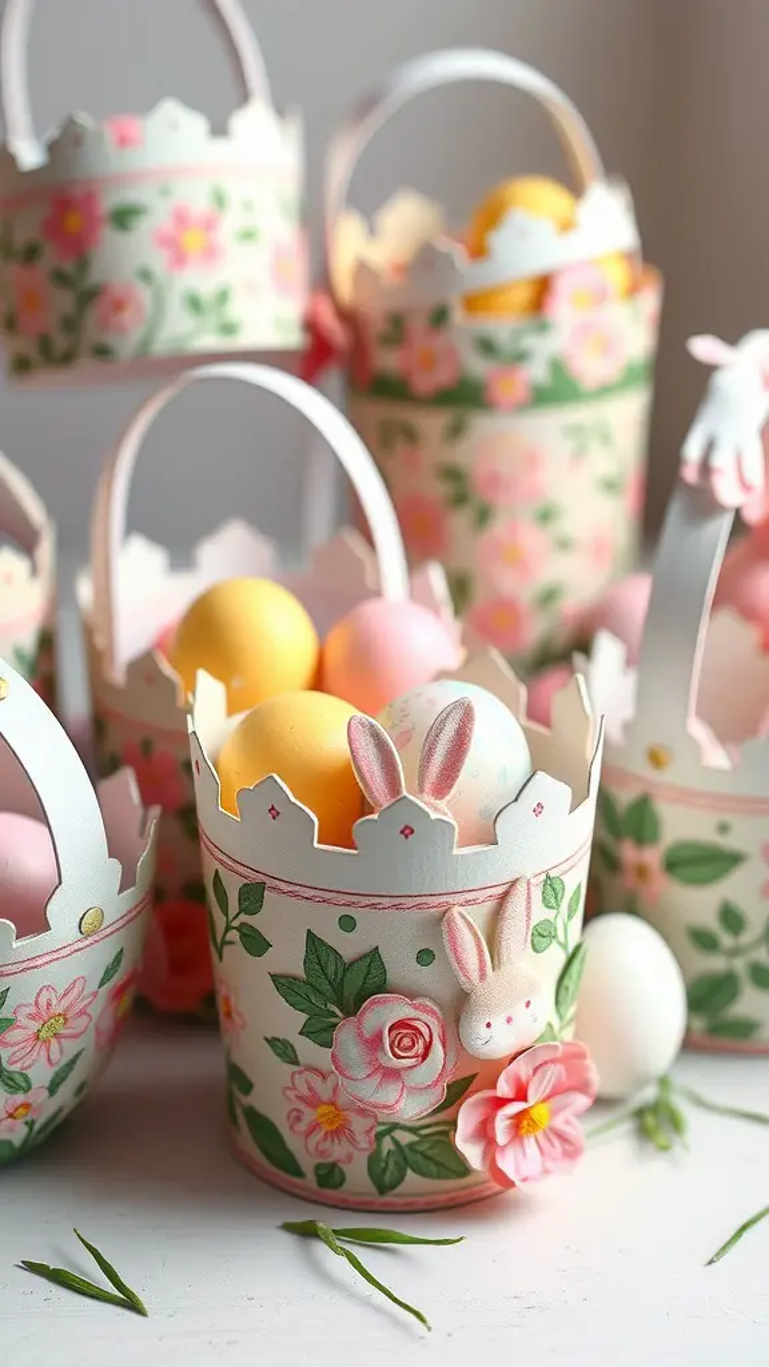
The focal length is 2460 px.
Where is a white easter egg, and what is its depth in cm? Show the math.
Location: (629, 1004)
Edge pixels: (622, 915), (634, 1092)
Size in pixels = √((634 − 622)² + (1092 − 915)²) = 177 px
True size ≈ 5.5 cm
Depth = focal length × true size ÷ size in pixels = 2460 × 5.5 ÷ 177 = 76.4 cm
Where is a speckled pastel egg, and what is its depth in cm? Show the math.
Location: (482, 760)
Edge pixels: (417, 689), (505, 805)
Size in pixels = √((505 − 417)² + (805 − 689)²) = 146 px
True size ≈ 4.2 cm
Depth = focal length × true size ÷ size in pixels = 2460 × 4.2 ÷ 146 = 70.8 cm
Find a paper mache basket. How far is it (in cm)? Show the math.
Location: (390, 952)
Edge pixels: (319, 1198), (483, 650)
Size in pixels = √((483 − 319)² + (1198 − 650)²) = 572 px
True size ≈ 16.0 cm
Depth = focal length × true size ÷ size in pixels = 2460 × 16.0 ÷ 572 = 68.8 cm
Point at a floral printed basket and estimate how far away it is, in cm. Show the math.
Location: (150, 677)
Edge pixels: (144, 993), (236, 365)
Size in pixels = √((236 − 144)² + (993 − 365)²) = 635 px
True size ≈ 21.2 cm
Depth = focal length × true size ÷ size in pixels = 2460 × 21.2 ÷ 635 = 82.1 cm
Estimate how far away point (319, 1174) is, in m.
0.71
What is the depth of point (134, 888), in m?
0.72
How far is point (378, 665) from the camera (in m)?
0.78
